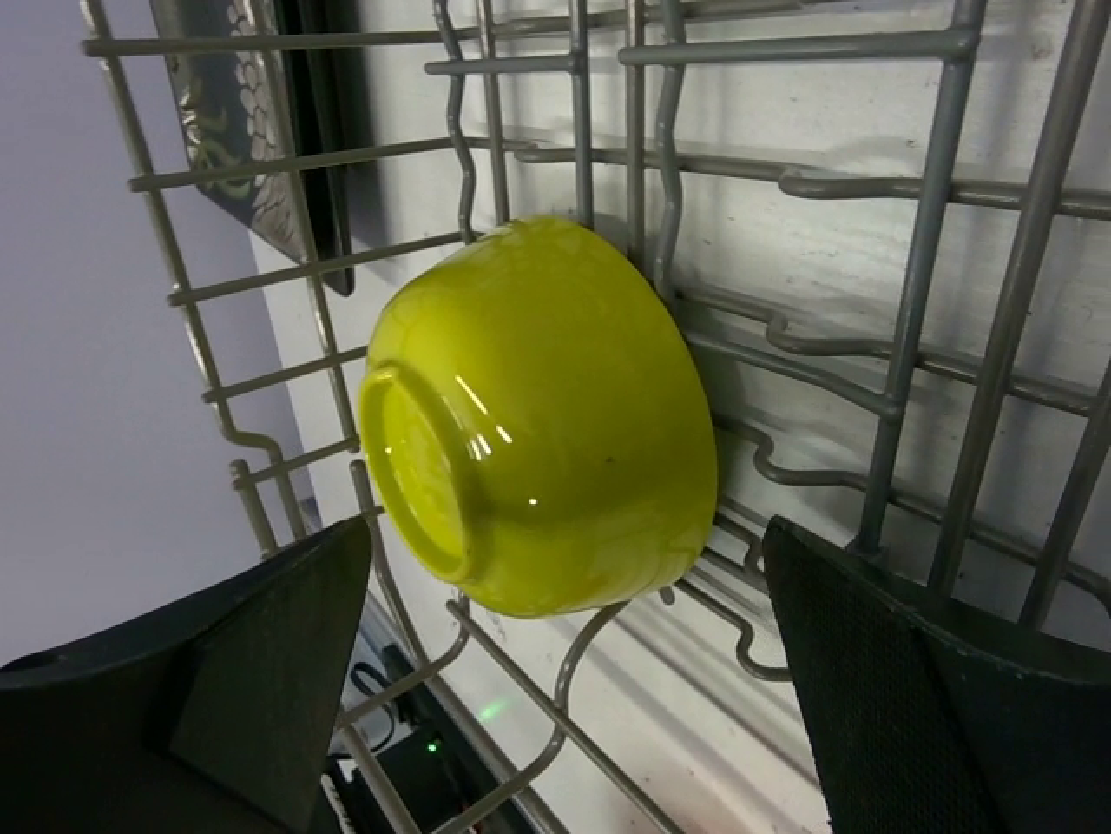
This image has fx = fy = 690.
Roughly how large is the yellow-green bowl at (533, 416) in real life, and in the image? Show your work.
Real size ≈ 9.2 cm
Opposite edges: (467, 249), (604, 604)
Size in the image = √((604 − 467)² + (604 − 249)²) = 381 px
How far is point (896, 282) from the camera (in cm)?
12.0
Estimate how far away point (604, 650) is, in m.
0.262
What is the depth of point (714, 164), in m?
0.142
